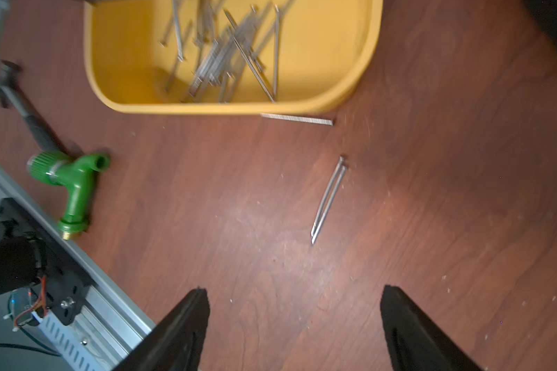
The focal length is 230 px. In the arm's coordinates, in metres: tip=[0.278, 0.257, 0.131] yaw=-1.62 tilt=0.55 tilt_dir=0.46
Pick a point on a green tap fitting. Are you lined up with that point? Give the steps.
Green tap fitting: at (53, 168)
Going straight down, the gripper lands at: (336, 232)
Offset right in the image ≈ -0.338 m
Offset up in the image ≈ 0.051 m
Image right, in the arm's axes = (cos(yaw), sin(yaw)) = (cos(-1.62), sin(-1.62)) = (-0.049, -0.999)
Image up, in the arm's axes = (-sin(yaw), cos(yaw)) = (0.999, -0.049)
Move = offset right × image right + offset up × image up = -0.338 × (-0.049, -0.999) + 0.051 × (0.999, -0.049) = (0.068, 0.335) m
Target = tip + move = (0.278, 0.257) + (0.068, 0.335) = (0.346, 0.592) m
Distance to move = √(0.068² + 0.335²) = 0.342 m
Lined up (within 0.02 m)? 0.342 ≥ 0.02, so no
